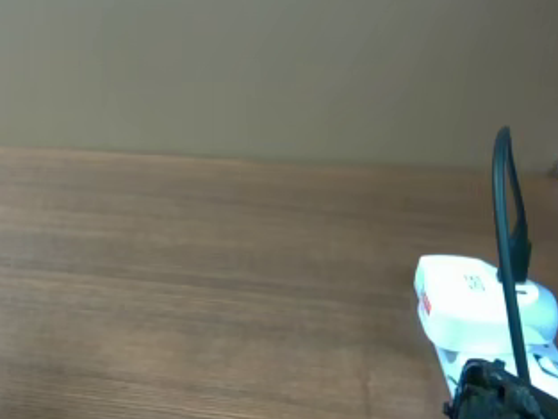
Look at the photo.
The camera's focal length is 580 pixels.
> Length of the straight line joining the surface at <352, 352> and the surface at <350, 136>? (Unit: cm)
~30.7 centimeters.
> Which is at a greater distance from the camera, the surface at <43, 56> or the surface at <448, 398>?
The surface at <43, 56>.
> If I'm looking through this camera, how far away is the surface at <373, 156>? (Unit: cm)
~65.3 centimeters.
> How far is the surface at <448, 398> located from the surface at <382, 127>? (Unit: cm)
~33.9 centimeters.
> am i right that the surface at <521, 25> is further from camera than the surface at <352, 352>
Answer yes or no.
Yes.
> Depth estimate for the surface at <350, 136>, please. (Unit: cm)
~64.1 centimeters.
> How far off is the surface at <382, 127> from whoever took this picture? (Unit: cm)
~63.7 centimeters.
